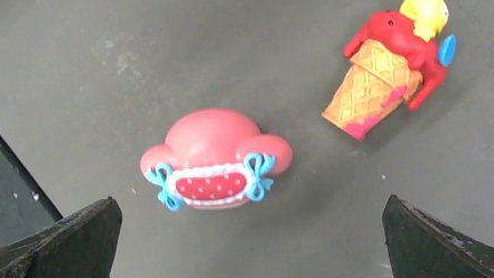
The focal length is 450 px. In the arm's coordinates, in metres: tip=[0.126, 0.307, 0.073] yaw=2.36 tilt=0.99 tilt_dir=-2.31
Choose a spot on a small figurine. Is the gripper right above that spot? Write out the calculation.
Small figurine: pixel (215, 163)
Spot straight below the gripper: (262, 207)
Error right in the picture ≈ -0.014 m
Error up in the picture ≈ 0.017 m
Picture right, in the arm's axes = (cos(yaw), sin(yaw)) = (cos(2.36), sin(2.36)) = (-0.710, 0.704)
Picture up, in the arm's axes = (-sin(yaw), cos(yaw)) = (-0.704, -0.710)
Move = error right × picture right + error up × picture up = -0.014 × (-0.710, 0.704) + 0.017 × (-0.704, -0.710) = (-0.002, -0.022) m
Target = tip + move = (0.126, 0.307) + (-0.002, -0.022) = (0.124, 0.285) m
Distance to move = √((-0.002)² + (-0.022)²) = 0.022 m
Lined up (within 0.02 m)? 0.022 ≥ 0.02, so no
